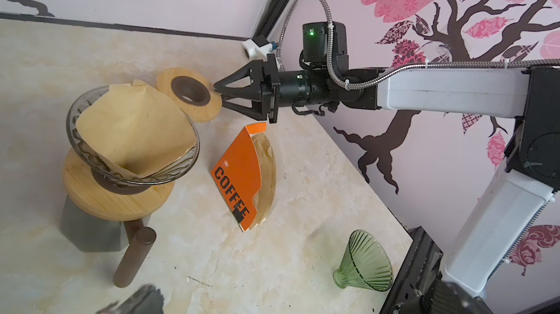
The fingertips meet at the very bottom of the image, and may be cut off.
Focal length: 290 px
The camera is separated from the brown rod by 282 mm.
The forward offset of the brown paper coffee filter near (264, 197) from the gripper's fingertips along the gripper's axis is 306 mm.
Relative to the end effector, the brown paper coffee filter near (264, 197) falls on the left.
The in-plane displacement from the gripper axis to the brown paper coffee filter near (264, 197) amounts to 46 mm to the left and 195 mm down.
